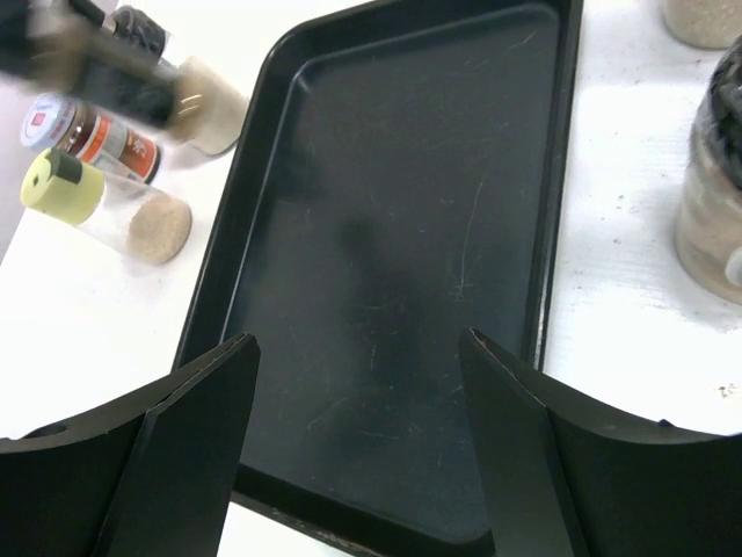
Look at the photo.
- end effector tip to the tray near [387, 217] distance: 6.1 in
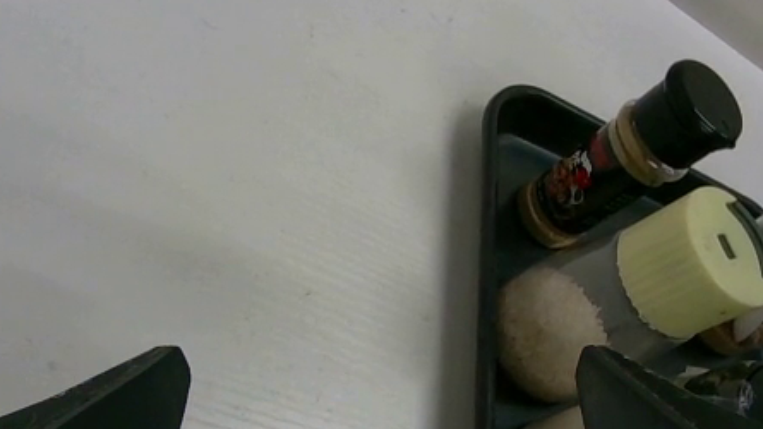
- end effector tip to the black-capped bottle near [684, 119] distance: 7.2 in
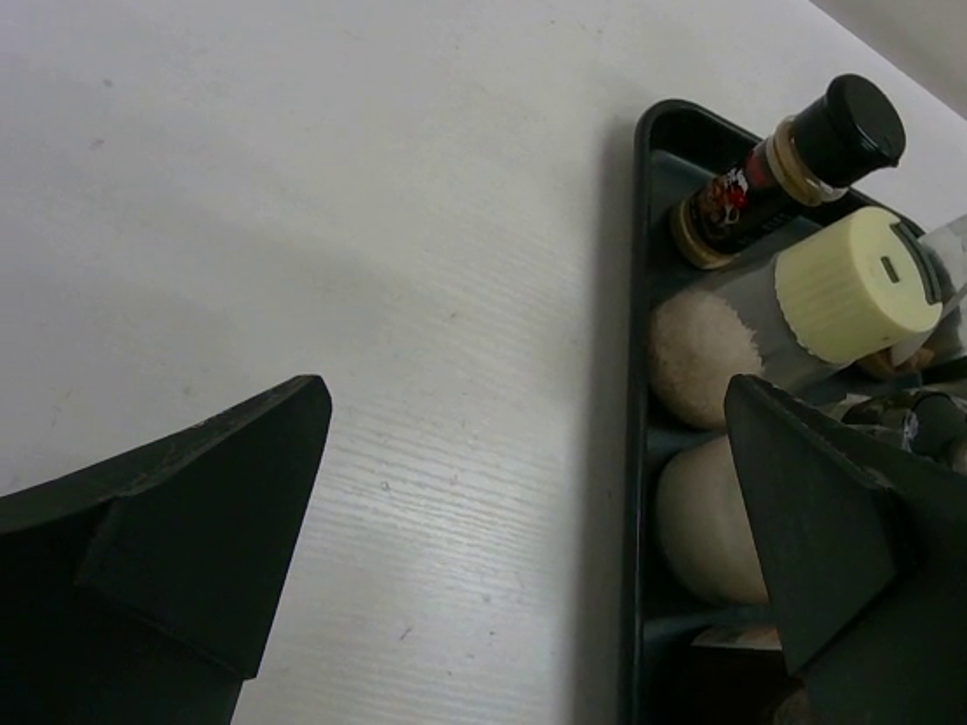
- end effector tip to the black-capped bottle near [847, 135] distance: 7.1 in
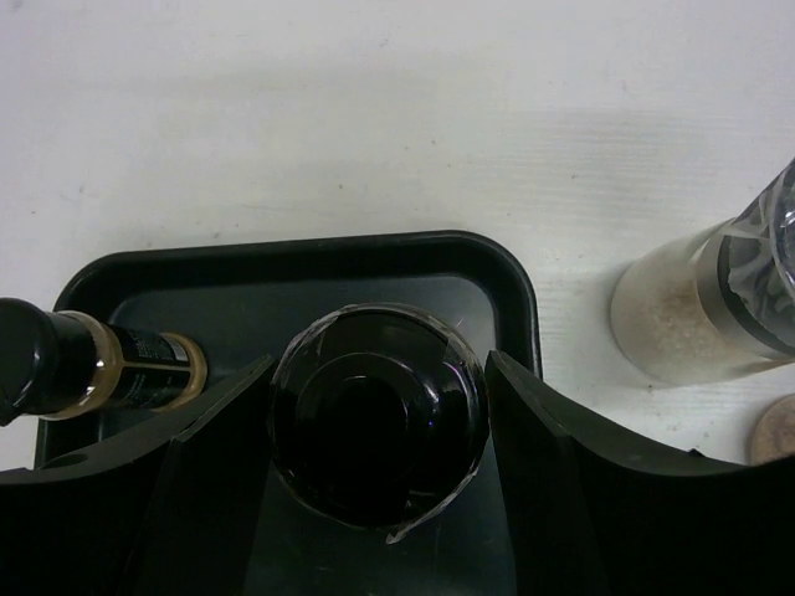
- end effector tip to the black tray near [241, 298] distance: 5.4 in
